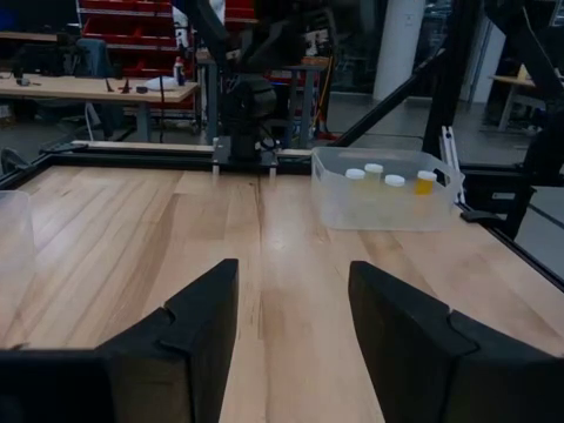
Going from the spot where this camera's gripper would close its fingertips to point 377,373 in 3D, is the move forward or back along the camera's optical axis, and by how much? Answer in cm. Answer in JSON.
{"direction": "back", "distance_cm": 2.3}

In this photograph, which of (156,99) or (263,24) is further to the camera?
(156,99)

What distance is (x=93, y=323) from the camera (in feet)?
1.055

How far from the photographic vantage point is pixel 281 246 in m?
0.482

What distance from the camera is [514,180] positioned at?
72.7 centimetres

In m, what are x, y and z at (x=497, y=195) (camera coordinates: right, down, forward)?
(0.408, -0.030, 0.734)

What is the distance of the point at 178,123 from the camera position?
9.912ft

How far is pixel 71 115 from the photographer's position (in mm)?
3385

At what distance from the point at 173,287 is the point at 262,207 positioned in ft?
0.766

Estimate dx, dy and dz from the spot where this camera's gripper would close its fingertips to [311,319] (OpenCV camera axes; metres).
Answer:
(0.022, 0.082, 0.250)

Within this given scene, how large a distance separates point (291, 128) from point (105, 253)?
1877 mm

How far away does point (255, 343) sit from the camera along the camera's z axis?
32.3 centimetres

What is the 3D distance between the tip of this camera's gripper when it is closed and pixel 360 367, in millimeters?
237

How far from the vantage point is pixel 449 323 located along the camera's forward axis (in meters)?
0.069

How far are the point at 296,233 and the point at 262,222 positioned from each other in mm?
53

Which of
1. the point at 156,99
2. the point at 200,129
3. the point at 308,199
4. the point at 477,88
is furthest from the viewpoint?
the point at 477,88

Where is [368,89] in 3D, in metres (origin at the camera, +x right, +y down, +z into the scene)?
(0.967, -1.370, 4.334)

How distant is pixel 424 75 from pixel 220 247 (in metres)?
0.493

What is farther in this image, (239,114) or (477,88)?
(477,88)

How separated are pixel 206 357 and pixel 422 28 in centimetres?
473.2

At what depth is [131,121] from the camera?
2.868m

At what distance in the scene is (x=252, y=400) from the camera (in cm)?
27.2

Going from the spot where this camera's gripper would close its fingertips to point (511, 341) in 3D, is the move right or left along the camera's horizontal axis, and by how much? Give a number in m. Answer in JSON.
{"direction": "right", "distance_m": 0.033}

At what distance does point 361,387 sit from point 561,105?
0.637 m

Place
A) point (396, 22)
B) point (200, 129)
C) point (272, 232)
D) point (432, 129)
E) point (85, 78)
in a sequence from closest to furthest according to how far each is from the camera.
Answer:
point (272, 232)
point (432, 129)
point (85, 78)
point (200, 129)
point (396, 22)

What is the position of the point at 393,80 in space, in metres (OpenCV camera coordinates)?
(1.160, -1.374, 4.042)

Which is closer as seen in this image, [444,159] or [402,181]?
[402,181]
